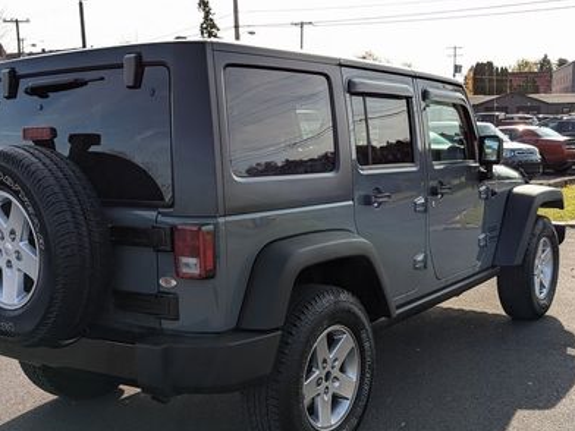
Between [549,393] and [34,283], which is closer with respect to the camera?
[34,283]

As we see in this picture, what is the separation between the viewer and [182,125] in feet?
9.33

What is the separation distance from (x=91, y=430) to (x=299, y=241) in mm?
1735

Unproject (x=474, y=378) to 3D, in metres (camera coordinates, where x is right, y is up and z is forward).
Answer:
(1.27, -1.11, 4.36)

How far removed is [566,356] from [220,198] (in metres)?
3.22

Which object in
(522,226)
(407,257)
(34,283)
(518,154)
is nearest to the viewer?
(34,283)

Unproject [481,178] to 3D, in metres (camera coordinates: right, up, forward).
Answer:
(1.49, 0.29, 5.00)

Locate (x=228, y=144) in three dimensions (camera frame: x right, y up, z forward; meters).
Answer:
(-0.26, 0.31, 2.89)

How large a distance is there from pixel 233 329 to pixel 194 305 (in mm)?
210

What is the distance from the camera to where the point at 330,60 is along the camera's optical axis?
358 centimetres

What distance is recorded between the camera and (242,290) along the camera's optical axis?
291 cm

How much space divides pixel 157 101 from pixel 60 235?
71 cm

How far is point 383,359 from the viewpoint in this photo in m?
4.80

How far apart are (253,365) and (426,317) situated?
3.37 m

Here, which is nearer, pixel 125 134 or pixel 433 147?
pixel 125 134

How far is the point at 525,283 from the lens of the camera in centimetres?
536

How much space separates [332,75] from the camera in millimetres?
3569

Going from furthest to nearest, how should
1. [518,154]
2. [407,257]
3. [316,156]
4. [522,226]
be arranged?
[518,154]
[522,226]
[407,257]
[316,156]

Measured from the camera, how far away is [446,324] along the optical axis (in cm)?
563

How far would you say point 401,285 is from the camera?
4.01 meters

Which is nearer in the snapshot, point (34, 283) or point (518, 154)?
point (34, 283)

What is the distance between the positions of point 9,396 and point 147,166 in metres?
2.22

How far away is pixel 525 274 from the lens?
534 centimetres
